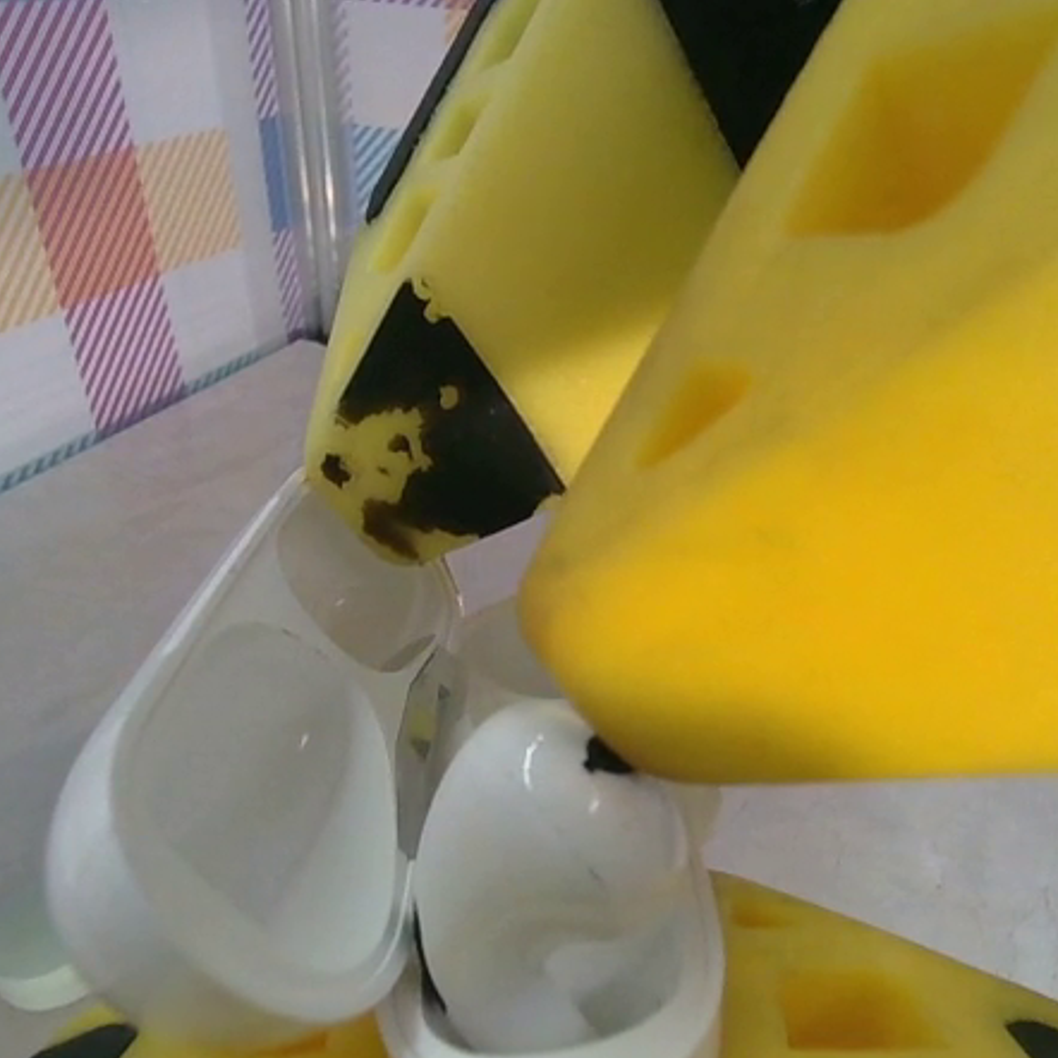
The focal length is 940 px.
Input: After a horizontal flip (left swapped with right), which half of the image would the lid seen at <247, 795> be in, left or right?
Output: right
Input: If the image were mirrored left-to-right, which side would the lid be on relative to the white earbud seen at <556, 848>, left or right?
Output: right
